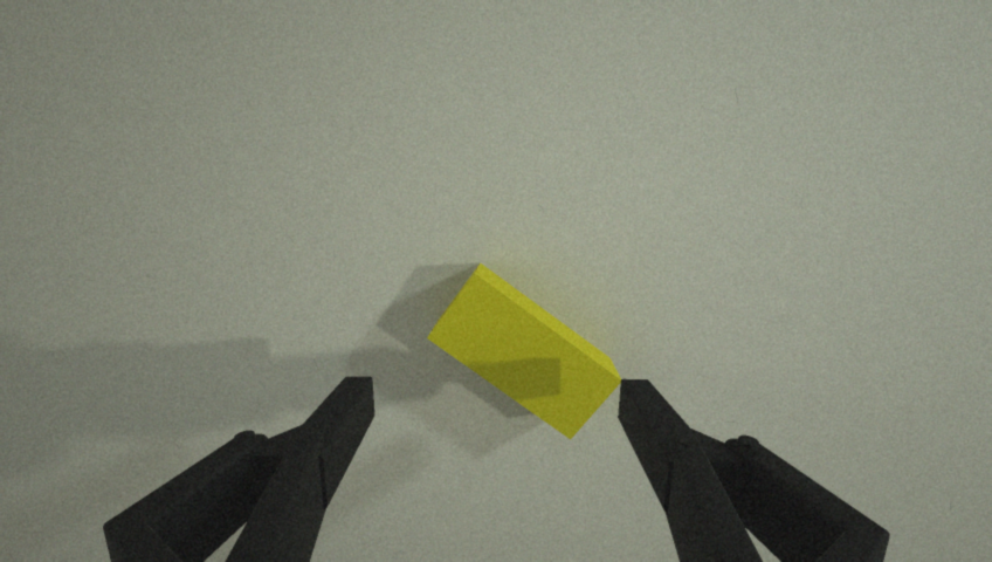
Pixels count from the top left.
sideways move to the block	11 mm to the right
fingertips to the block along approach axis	26 mm
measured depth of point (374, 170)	185 mm
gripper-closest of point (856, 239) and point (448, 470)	point (448, 470)
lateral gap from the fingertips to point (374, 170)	51 mm to the left
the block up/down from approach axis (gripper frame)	6 mm up
